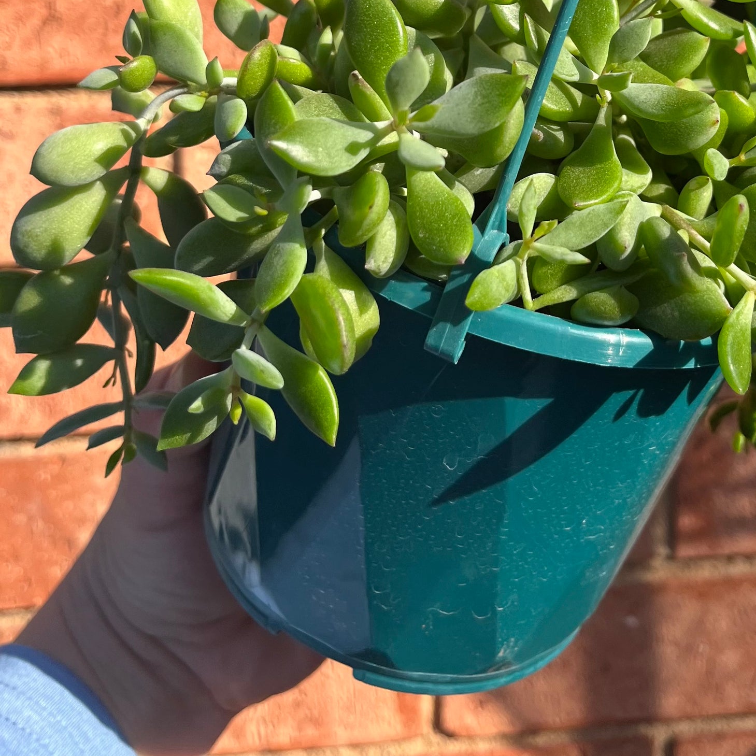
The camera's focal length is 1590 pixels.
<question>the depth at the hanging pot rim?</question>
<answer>39.8 cm.</answer>
